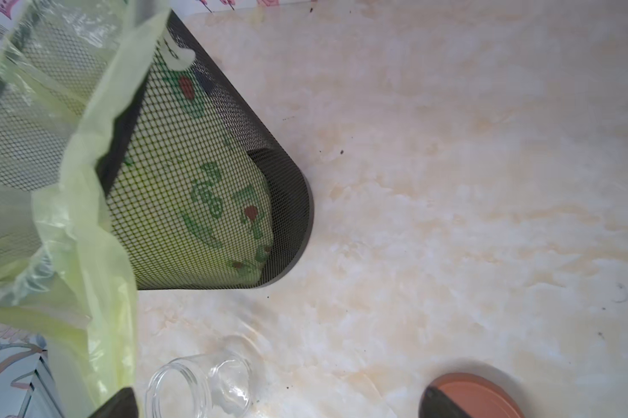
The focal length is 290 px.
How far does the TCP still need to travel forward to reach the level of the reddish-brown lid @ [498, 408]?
9.5 centimetres
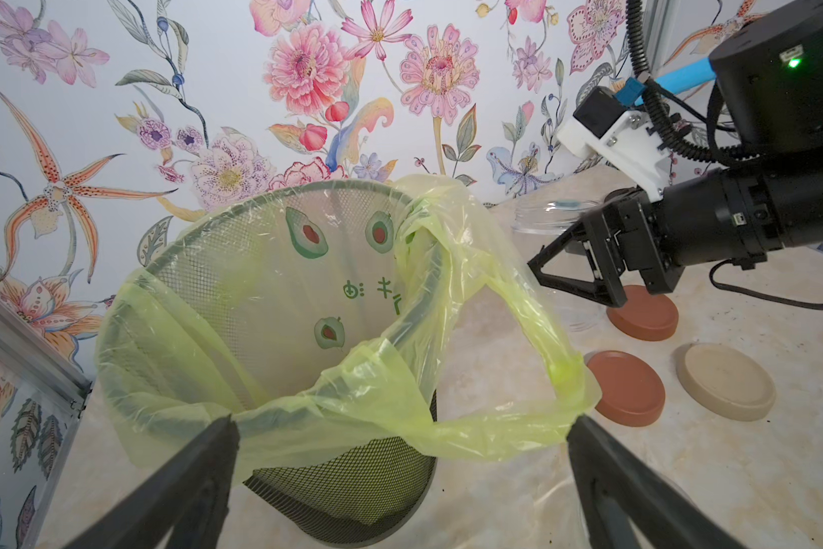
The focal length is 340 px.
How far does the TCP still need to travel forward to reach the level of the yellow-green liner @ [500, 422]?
6.5 centimetres
